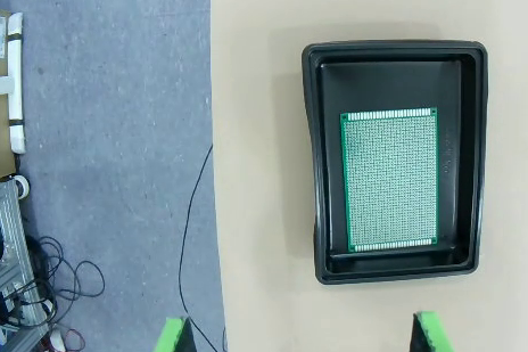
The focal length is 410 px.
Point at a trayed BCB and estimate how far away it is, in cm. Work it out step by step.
Position in the image: (390, 179)
Opposite edges: (345, 182), (437, 177)
Size in the image = √((437 - 345)² + (182 - 177)²) = 92 px
True size ≈ 7.8 cm
Distance = focal length × true size / size in the image = 410 × 7.8 / 92 = 34.8 cm
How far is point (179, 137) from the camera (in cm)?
121.3
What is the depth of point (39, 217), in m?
1.29
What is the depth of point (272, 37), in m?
0.30
